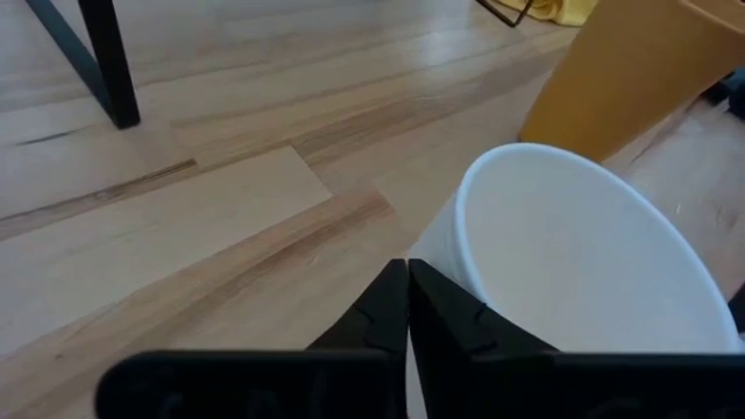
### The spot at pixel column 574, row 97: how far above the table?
6 cm

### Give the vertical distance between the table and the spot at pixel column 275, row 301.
0 cm

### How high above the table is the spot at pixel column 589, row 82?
7 cm

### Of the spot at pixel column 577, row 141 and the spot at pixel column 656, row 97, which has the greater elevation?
the spot at pixel column 656, row 97

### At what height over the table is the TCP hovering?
7 cm

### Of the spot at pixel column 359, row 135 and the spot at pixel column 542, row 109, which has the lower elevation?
the spot at pixel column 359, row 135

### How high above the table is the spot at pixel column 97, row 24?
6 cm

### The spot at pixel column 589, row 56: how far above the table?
8 cm

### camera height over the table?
16 cm

